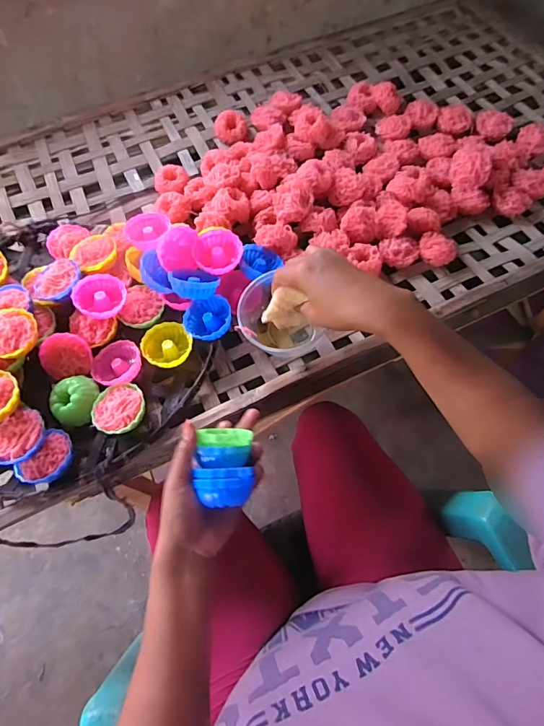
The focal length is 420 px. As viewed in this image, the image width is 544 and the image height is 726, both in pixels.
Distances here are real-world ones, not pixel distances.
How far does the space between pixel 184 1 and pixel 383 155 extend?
0.50 m

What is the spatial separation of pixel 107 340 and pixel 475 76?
788 mm

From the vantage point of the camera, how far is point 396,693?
0.26 metres

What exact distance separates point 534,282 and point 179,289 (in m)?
0.48

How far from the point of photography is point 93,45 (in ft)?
2.57

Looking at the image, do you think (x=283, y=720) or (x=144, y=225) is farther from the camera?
(x=144, y=225)

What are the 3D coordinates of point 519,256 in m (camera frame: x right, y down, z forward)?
(0.344, -0.148, 0.586)

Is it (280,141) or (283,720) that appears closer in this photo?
(283,720)

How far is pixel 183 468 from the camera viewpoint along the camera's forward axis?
398 mm

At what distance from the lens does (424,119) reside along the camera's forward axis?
694 millimetres

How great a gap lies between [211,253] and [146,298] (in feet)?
0.33

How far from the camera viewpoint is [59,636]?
0.96 m

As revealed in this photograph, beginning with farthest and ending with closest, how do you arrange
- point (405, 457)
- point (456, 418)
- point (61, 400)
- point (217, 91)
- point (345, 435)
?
1. point (405, 457)
2. point (217, 91)
3. point (345, 435)
4. point (61, 400)
5. point (456, 418)

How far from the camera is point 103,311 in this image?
521 mm

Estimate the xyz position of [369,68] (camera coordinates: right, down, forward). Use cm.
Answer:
(17.8, -53.6, 77.0)

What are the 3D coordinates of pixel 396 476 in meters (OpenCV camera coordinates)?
(0.179, 0.163, 0.607)

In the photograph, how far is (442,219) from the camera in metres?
0.61

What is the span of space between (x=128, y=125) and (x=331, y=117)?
13.36 inches

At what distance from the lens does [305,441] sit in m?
0.68

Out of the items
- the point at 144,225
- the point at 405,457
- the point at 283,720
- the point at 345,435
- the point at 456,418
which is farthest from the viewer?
the point at 405,457

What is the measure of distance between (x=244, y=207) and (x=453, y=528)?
0.53 metres

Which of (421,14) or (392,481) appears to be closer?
(392,481)

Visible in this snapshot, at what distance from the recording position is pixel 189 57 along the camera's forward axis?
0.86 m
